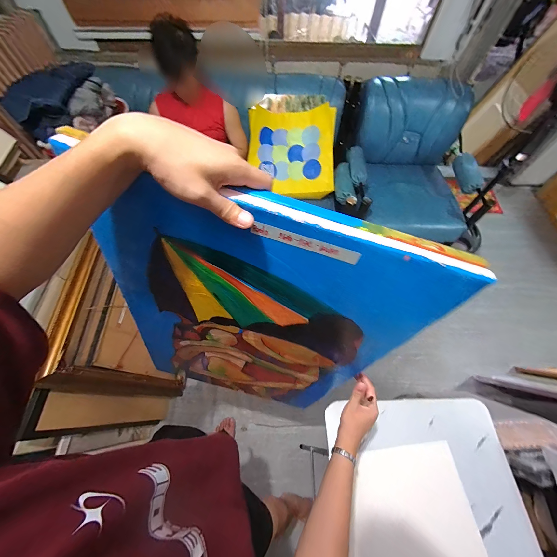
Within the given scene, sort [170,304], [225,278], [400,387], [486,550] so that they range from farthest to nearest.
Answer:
[400,387]
[486,550]
[170,304]
[225,278]

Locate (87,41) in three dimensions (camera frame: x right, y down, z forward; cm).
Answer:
(-102.6, -126.8, 130.4)

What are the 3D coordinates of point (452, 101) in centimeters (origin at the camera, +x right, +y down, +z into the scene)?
(94.5, -96.4, 132.4)

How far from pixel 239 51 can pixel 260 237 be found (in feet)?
5.842

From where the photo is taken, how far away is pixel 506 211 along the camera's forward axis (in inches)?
75.48

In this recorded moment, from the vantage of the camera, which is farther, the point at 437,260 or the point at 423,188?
the point at 423,188

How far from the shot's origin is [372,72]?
1380 millimetres

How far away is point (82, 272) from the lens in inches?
32.18

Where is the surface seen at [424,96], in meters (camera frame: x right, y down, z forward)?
(0.792, -0.991, 1.324)

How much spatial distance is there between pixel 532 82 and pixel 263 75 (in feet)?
4.306

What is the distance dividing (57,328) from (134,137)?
80.2 centimetres

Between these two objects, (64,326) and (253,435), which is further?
(253,435)

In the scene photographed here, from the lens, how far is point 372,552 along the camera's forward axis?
1.941 feet

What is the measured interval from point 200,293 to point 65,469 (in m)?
0.243

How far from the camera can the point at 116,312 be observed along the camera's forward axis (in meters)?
0.948

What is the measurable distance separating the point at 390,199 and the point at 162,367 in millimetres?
1507

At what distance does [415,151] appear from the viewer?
1487 millimetres

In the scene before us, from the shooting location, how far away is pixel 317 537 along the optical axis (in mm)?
373

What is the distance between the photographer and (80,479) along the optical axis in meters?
0.219

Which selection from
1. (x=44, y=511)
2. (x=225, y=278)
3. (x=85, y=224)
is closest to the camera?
(x=44, y=511)

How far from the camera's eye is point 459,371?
4.596 feet

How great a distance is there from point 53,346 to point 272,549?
2.688ft
